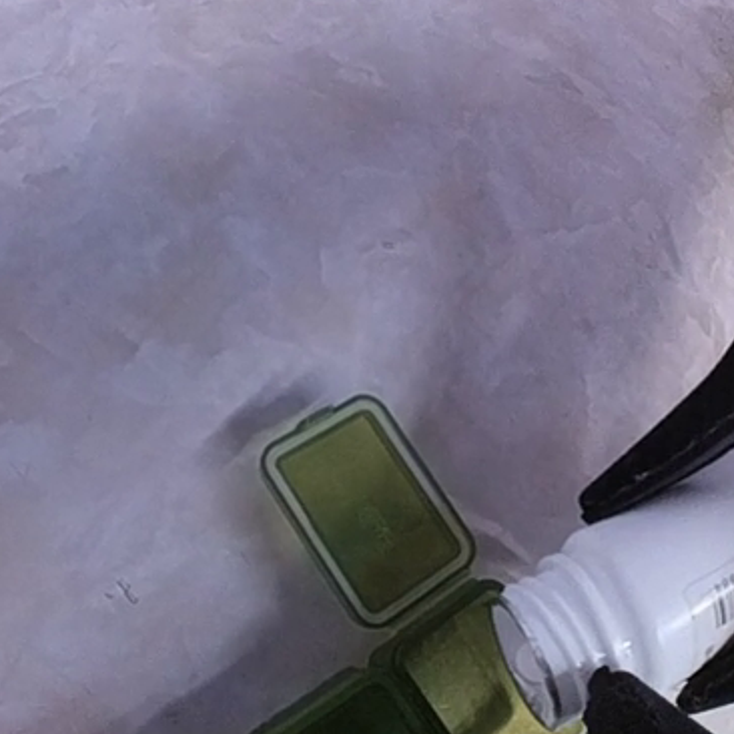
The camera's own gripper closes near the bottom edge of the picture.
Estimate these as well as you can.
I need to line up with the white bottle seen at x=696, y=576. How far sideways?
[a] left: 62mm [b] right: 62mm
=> [b] right: 62mm
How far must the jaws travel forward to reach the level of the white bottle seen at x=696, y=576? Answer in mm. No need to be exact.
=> 6mm
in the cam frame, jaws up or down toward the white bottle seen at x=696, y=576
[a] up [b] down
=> [a] up
